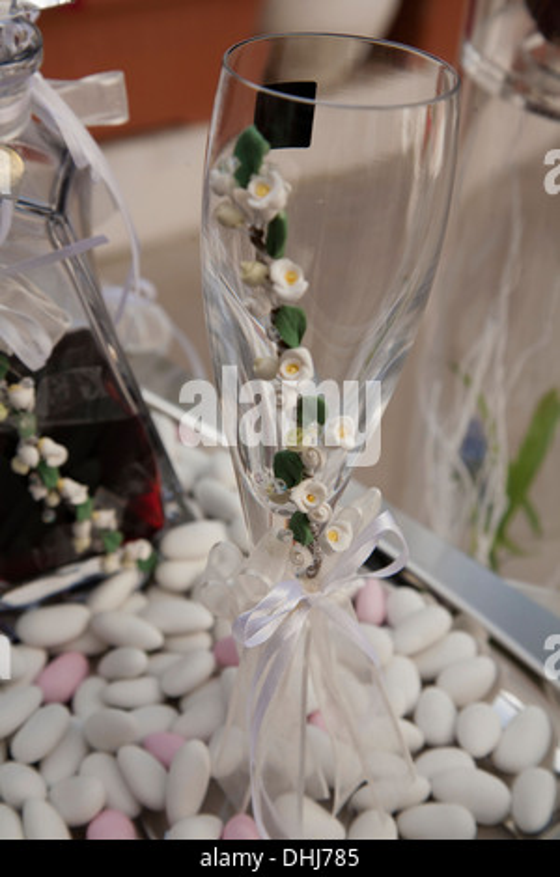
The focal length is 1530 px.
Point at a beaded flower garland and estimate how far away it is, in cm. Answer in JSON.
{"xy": [288, 334], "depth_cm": 39.7}
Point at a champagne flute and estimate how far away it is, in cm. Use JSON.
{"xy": [318, 250], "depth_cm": 39.8}
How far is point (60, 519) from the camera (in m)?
0.531
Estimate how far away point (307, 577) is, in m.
0.451
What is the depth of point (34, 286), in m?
0.505
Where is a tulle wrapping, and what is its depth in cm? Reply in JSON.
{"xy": [297, 685], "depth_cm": 47.6}
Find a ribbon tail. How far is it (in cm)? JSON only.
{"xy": [266, 724], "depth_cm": 47.1}
